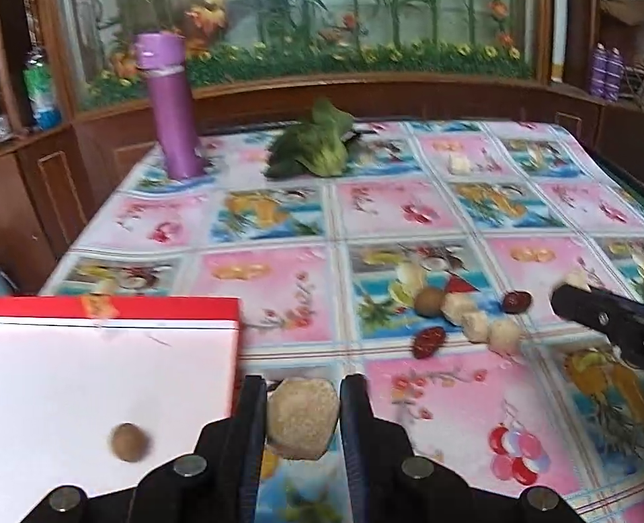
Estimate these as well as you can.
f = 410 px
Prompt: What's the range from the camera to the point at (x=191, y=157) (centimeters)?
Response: 57.4 cm

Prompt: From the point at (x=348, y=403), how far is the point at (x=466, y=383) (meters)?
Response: 0.189 m

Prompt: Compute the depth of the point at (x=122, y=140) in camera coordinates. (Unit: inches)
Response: 51.8 in

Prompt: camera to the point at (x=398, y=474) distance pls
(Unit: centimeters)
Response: 7.4 cm

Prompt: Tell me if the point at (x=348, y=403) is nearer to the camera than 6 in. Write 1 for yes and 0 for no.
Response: 1

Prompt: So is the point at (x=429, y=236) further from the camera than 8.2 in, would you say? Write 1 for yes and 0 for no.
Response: 1

